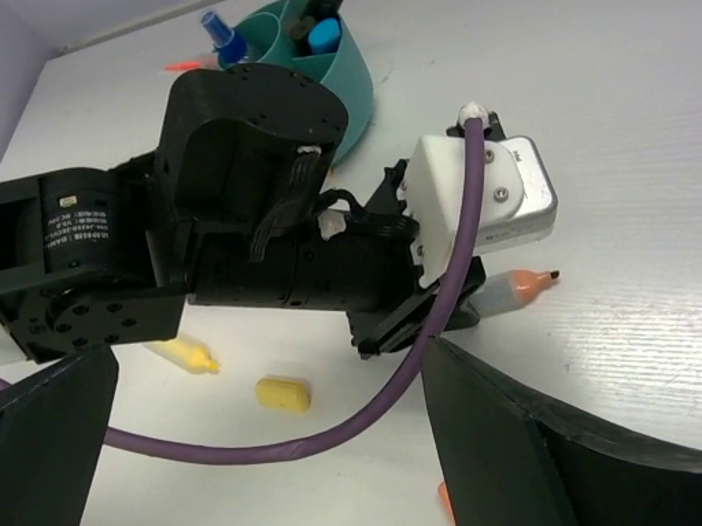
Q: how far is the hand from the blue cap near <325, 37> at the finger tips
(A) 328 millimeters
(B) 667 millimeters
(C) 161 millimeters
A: A
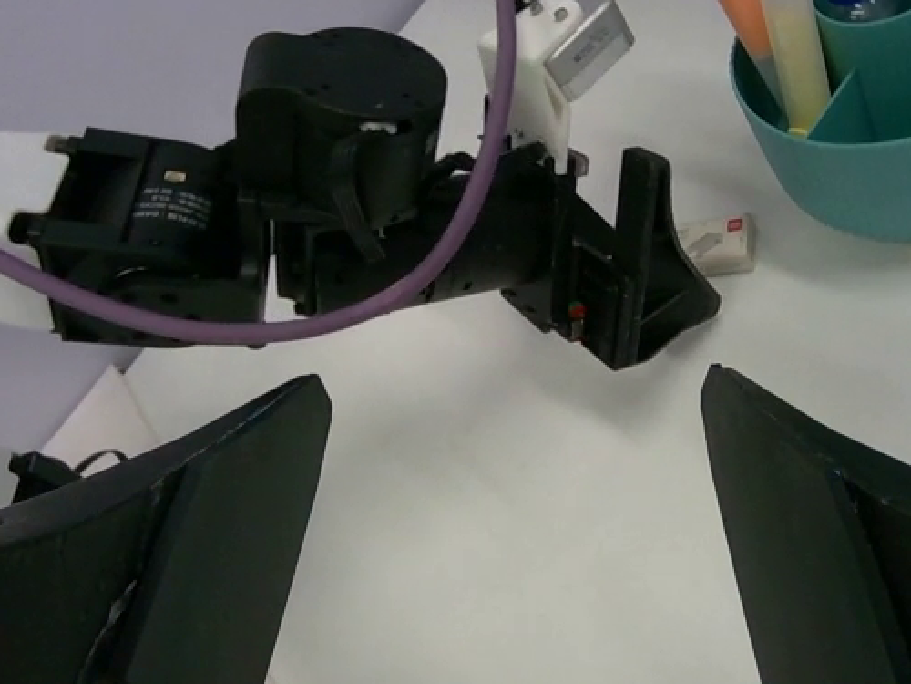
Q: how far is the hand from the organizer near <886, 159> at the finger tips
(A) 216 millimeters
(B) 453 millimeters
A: A
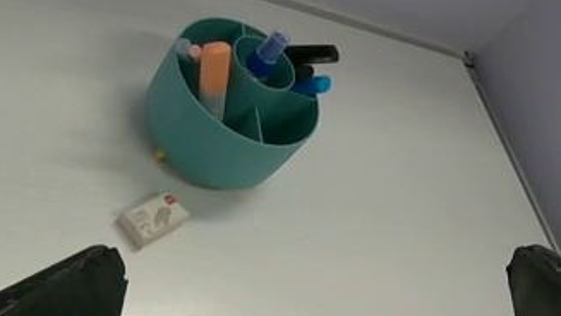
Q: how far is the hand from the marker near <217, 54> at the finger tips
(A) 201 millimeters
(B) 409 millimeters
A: B
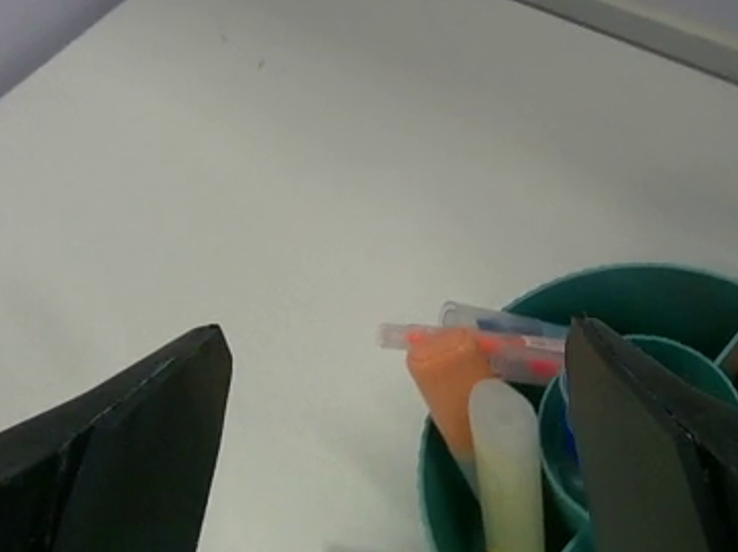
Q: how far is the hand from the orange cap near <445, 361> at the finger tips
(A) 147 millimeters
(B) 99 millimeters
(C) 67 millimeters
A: B
